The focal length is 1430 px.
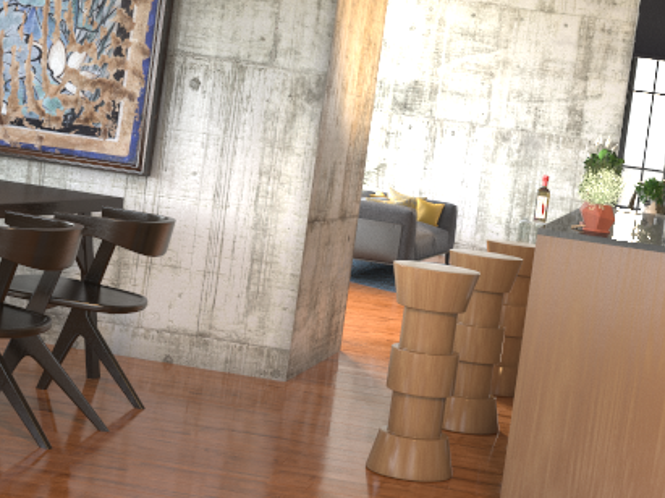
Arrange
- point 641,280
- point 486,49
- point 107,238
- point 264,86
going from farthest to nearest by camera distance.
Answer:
point 486,49 > point 264,86 > point 107,238 > point 641,280

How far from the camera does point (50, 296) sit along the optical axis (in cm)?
679

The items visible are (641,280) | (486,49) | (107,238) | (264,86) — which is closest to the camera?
(641,280)

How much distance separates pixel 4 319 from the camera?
6.11m

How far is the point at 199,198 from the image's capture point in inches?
345

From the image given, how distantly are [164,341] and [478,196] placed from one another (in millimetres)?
11211

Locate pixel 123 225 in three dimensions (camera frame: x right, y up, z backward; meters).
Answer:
(-0.96, 0.11, -6.79)

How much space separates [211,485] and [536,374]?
56.9 inches

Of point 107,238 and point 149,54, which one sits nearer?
point 107,238

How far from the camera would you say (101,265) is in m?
7.49

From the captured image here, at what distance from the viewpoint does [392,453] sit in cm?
661

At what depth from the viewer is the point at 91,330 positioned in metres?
7.52

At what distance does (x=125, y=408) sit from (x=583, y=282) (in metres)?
2.76

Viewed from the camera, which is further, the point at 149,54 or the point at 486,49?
the point at 486,49

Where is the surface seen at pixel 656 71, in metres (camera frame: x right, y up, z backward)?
(4.38, 2.40, -19.04)

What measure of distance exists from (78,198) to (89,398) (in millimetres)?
1037

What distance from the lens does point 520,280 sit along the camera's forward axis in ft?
29.9

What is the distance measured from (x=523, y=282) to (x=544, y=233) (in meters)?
3.44

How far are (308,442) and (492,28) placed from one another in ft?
43.0

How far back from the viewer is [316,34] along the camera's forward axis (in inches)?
336

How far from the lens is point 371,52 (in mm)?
9672

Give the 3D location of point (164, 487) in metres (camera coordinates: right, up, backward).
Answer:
(-0.68, -0.97, -5.98)

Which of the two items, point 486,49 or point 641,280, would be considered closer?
point 641,280
